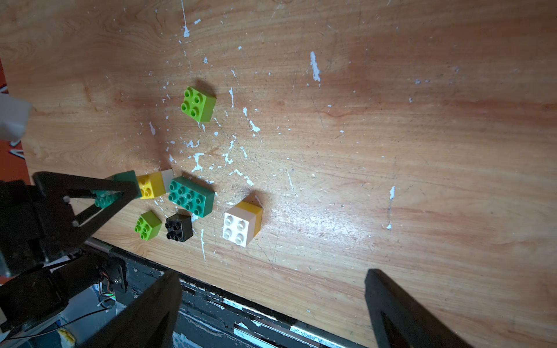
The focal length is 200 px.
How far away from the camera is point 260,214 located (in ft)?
0.799

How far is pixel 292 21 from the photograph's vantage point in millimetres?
198

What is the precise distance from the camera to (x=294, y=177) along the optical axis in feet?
0.742

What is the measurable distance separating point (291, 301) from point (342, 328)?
65mm

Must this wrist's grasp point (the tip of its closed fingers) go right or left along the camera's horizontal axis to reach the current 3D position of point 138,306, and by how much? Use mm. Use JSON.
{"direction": "left", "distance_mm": 50}

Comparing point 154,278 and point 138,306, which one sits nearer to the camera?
point 138,306

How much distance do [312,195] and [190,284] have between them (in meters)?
0.273

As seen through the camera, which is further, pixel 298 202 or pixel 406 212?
pixel 298 202

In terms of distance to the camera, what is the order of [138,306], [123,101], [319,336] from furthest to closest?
1. [123,101]
2. [319,336]
3. [138,306]

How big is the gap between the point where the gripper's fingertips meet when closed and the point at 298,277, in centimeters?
17.5

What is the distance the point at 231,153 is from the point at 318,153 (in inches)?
4.41

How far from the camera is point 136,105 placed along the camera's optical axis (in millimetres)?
306

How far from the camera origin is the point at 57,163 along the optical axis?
43.5 centimetres

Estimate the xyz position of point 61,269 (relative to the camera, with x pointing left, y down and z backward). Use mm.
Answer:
(415, 184, -382)

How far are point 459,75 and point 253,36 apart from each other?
193mm

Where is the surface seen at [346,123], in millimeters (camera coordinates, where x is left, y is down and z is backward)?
(-74, -43, -195)

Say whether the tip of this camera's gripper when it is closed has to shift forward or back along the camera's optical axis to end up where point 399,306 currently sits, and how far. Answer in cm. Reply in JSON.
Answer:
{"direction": "back", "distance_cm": 2.3}

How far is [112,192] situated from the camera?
207mm

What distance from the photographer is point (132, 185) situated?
218mm

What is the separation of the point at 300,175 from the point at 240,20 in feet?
0.576

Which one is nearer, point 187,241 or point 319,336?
point 319,336

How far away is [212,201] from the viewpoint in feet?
0.910

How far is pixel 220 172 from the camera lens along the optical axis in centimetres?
26.7

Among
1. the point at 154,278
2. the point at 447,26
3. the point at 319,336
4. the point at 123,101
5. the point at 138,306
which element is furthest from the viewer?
the point at 154,278

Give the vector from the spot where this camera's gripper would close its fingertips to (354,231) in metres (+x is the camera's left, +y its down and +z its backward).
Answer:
(-0.088, 0.012, -0.115)

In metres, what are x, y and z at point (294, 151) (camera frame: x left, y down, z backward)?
(-0.025, -0.019, -0.221)

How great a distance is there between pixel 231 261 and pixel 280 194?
5.13 inches
